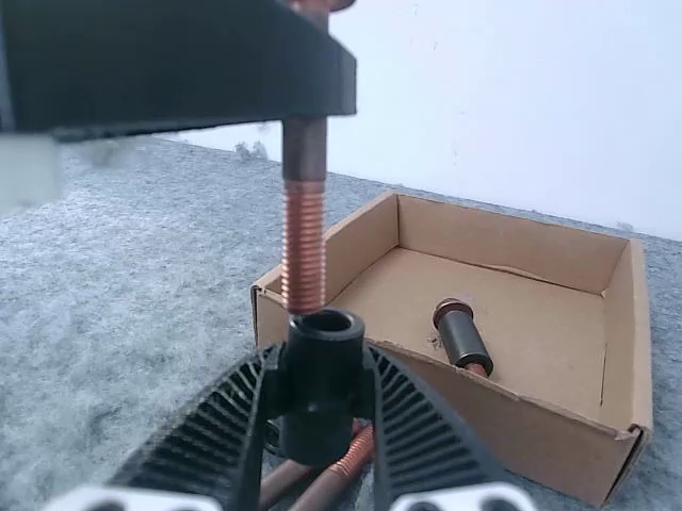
The camera is separated from the black sleeve located at (321, 378) by 11.1 centimeters.
The camera is separated from the cardboard box located at (512, 399) by 17.2 centimeters.
Looking through the camera, point (552, 327) is about 26.8 centimeters away.
Point (215, 404) sits 9.6 centimeters from the camera.
Point (141, 315) appears at a camera distance of 25.6 centimeters.
In this image, the depth of point (554, 259) is roughly 30.3 centimeters.
Point (137, 379) lies at roughly 21.6 centimeters from the camera.
